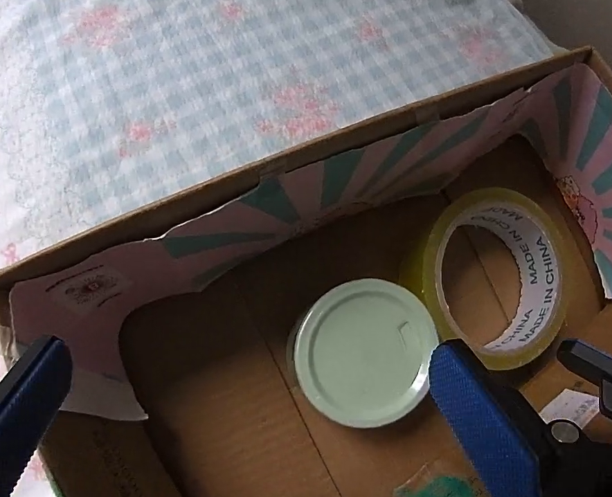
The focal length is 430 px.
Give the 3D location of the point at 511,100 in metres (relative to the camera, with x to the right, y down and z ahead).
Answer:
(0.099, -0.068, 0.178)

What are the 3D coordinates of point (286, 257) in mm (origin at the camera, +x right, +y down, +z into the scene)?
(-10, 4, 225)

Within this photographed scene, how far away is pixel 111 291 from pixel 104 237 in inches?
1.98

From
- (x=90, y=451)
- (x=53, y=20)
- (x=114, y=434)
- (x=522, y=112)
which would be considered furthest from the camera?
(x=53, y=20)

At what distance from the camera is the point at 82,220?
0.717ft

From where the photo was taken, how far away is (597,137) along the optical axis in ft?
0.68

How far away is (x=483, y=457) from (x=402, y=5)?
311 mm

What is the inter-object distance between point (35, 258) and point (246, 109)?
16.4 cm

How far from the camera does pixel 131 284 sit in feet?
0.56

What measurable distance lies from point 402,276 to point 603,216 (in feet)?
0.47

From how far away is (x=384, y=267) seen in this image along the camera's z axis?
0.23 m

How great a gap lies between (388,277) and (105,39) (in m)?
0.24

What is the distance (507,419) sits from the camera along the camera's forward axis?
7.8 centimetres

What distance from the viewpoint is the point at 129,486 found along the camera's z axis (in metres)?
0.14

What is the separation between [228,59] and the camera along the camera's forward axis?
0.25m

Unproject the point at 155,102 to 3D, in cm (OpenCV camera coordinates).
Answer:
(-9.1, -8.9, 23.9)

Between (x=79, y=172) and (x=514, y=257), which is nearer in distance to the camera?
(x=79, y=172)

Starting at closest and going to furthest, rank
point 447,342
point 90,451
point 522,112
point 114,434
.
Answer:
point 447,342 → point 90,451 → point 114,434 → point 522,112

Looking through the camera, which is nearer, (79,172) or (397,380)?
(397,380)

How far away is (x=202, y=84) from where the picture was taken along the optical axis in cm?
24.6

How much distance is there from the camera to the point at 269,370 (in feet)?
0.70

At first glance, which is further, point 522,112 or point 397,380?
point 522,112

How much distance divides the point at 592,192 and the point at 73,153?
0.32 metres
